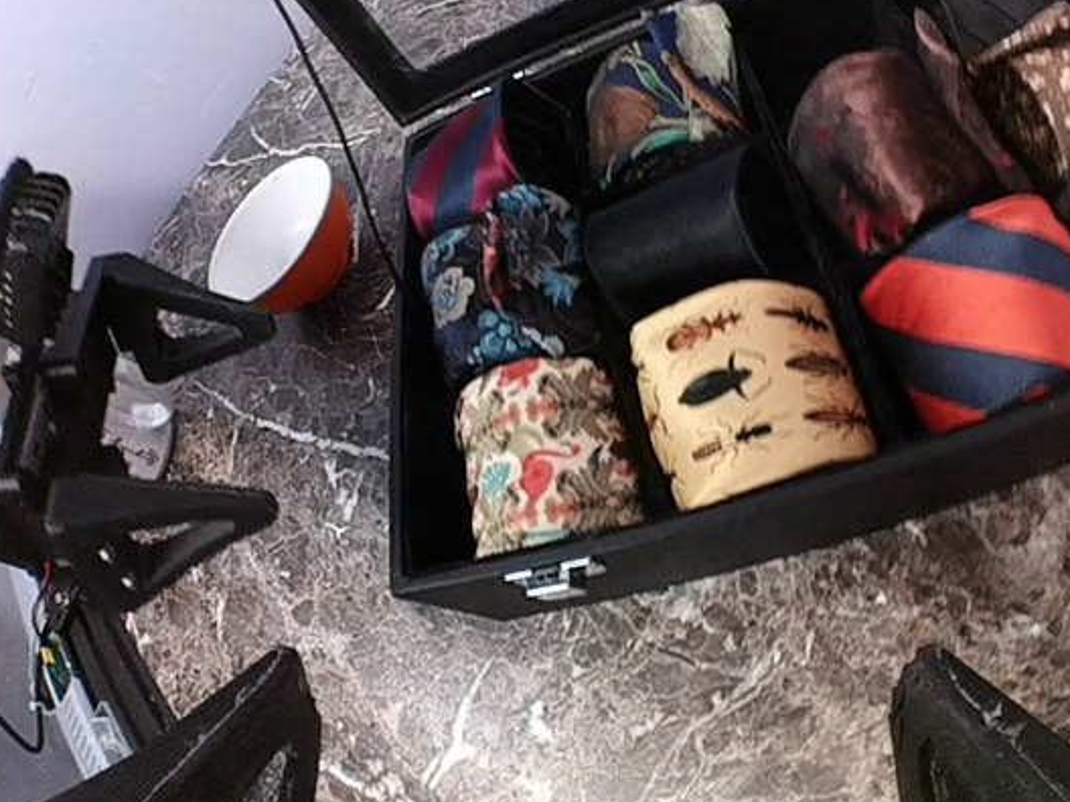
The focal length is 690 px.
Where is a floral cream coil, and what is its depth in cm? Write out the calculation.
Position in the image: (546, 454)
Edges: (467, 466), (624, 434)
Size in pixels = sqrt((624 - 467)**2 + (466 - 434)**2) = 160 px
True size ~ 5.9 cm
Distance from the camera = focal length * true size / size in pixels = 690 * 5.9 / 160 = 25.4 cm
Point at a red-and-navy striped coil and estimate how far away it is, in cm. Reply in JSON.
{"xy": [987, 310], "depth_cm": 18.6}
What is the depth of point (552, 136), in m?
0.31
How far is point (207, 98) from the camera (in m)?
0.68
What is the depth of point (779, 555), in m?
0.25
